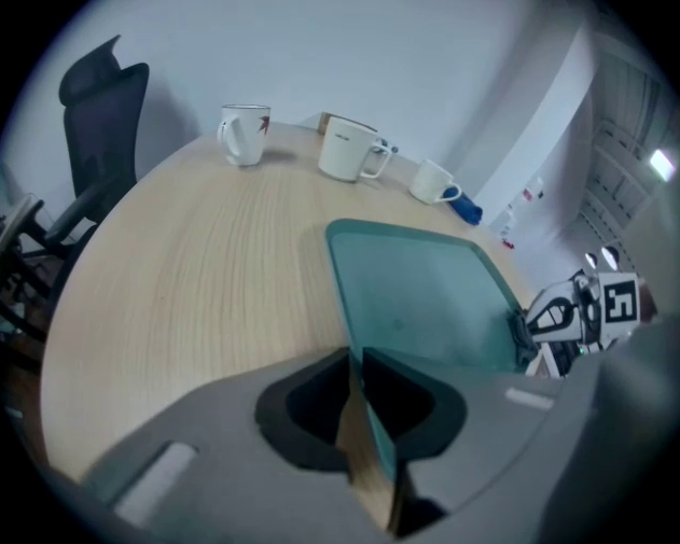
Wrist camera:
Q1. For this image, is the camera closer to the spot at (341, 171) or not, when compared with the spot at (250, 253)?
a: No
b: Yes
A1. a

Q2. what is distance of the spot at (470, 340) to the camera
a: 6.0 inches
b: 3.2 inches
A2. a

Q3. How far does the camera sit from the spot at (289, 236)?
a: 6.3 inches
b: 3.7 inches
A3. a

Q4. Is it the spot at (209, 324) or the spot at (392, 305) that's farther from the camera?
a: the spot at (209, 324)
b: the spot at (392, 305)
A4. b

